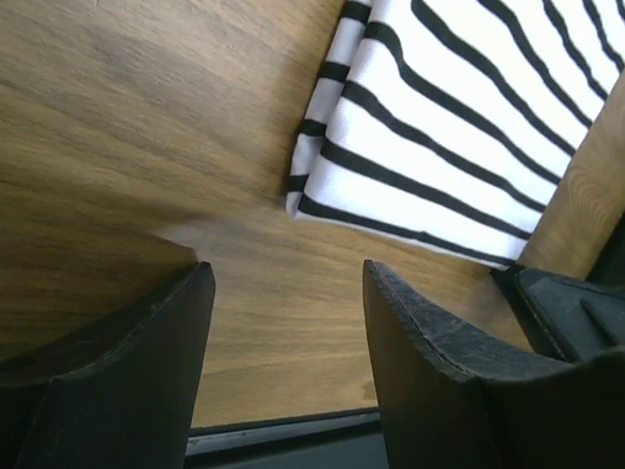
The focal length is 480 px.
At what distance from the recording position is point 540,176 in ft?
0.891

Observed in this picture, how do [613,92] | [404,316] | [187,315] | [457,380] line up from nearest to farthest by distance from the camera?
[457,380] → [404,316] → [187,315] → [613,92]

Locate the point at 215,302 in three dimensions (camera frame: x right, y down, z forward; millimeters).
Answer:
(-32, 22, 158)

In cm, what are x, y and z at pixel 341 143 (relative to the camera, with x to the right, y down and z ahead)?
(0.9, -2.7, 14.5)

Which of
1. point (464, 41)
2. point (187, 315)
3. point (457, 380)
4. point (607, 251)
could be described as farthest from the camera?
point (607, 251)

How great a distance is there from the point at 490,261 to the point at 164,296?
8.39 inches

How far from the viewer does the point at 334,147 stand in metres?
0.144

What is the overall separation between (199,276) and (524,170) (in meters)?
0.191

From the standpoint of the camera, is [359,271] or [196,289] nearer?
[196,289]

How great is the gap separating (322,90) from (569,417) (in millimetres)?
121

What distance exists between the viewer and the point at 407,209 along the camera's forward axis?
0.620 feet

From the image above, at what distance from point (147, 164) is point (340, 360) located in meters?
0.146

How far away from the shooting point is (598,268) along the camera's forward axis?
509 mm

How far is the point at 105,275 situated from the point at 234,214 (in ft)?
0.134

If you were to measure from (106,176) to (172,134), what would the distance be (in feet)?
0.063

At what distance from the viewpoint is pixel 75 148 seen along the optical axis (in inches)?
4.20

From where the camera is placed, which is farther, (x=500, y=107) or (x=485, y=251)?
(x=485, y=251)

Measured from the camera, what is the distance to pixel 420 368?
83 mm

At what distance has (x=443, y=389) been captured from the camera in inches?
2.74

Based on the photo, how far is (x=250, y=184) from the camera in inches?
5.77

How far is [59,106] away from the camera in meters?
0.100

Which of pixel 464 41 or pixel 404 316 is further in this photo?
pixel 464 41

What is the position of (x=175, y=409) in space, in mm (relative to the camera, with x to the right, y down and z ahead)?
(-33, 41, 114)
